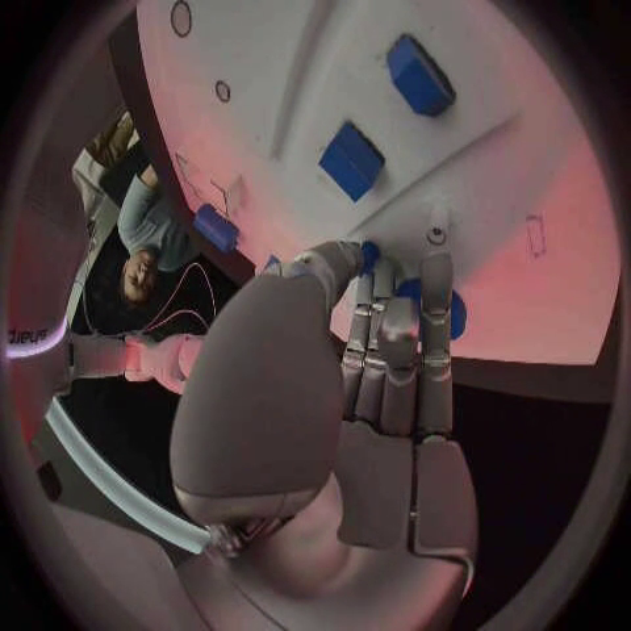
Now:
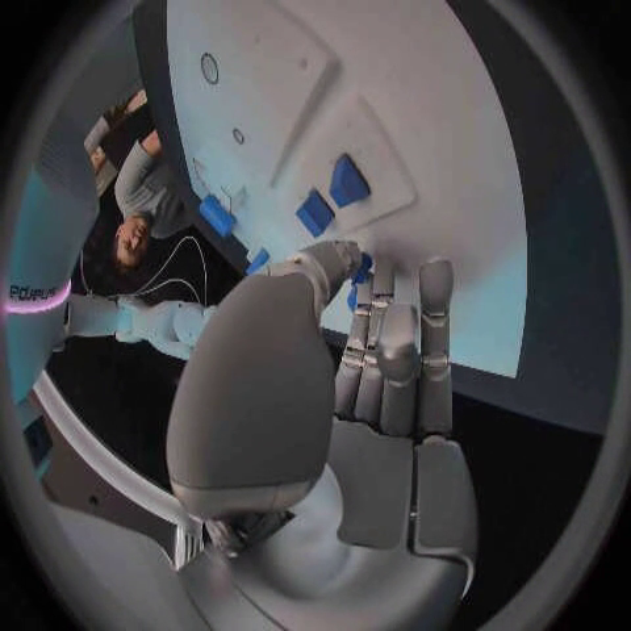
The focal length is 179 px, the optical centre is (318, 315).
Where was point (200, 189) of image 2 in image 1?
[193, 200]
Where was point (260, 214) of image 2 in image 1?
[265, 209]
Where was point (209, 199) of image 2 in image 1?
[204, 209]
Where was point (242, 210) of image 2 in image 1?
[243, 214]
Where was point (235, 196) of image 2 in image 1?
[231, 190]
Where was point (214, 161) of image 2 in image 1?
[202, 152]
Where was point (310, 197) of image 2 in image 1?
[344, 133]
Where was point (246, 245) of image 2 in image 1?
[253, 258]
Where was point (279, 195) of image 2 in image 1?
[287, 165]
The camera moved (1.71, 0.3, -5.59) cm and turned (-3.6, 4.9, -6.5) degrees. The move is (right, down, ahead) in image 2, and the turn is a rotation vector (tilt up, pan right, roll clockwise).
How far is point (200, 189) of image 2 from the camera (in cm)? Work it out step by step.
In image 1: (193, 200)
Lens distortion: too large to triangulate
Depth ≈ 26.5 cm
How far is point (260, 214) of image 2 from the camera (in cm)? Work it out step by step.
In image 1: (265, 209)
Lens distortion: too large to triangulate
Depth ≈ 19.9 cm
